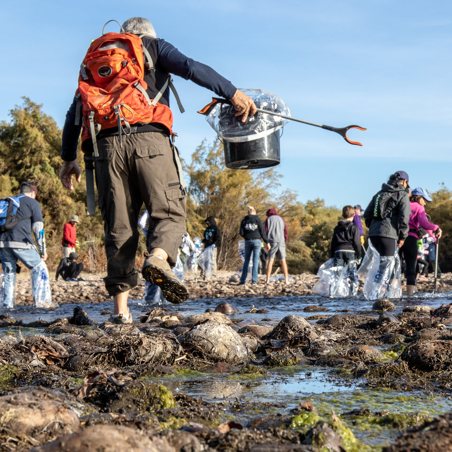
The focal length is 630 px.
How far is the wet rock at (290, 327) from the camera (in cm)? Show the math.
Edge pixels: (262, 337), (306, 320)
True size: about 33.5 cm
Size in the image = sqrt((306 - 262)^2 + (337 - 320)^2) = 47 px
Depth = focal length * true size / size in the image = 630 * 33.5 / 47 = 449.0 cm
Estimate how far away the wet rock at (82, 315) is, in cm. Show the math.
Edge pixels: (69, 321), (94, 321)
True size: about 23.5 cm
Size in the image = 94 - 69 = 25 px
Depth = focal length * true size / size in the image = 630 * 23.5 / 25 = 592.2 cm
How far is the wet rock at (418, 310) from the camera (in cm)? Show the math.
Edge pixels: (403, 308), (433, 311)
True size: about 32.0 cm
Size in the image = sqrt((433 - 403)^2 + (311 - 308)^2) = 30 px
Depth = focal length * true size / size in the image = 630 * 32.0 / 30 = 672.0 cm
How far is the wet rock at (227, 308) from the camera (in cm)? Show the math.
Edge pixels: (217, 305), (236, 311)
True size: about 24.9 cm
Size in the image = sqrt((236 - 217)^2 + (311 - 305)^2) = 20 px
Depth = focal length * true size / size in the image = 630 * 24.9 / 20 = 784.4 cm
